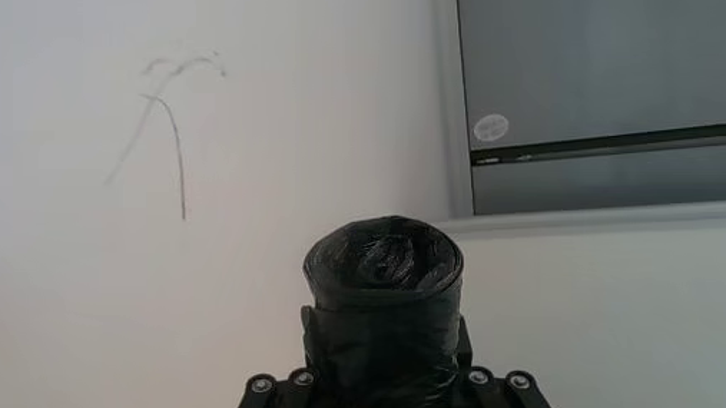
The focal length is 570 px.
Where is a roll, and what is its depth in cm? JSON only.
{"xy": [384, 322], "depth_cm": 14.4}
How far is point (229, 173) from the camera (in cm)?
55.4
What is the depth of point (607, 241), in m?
0.807
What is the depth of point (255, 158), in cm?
58.9
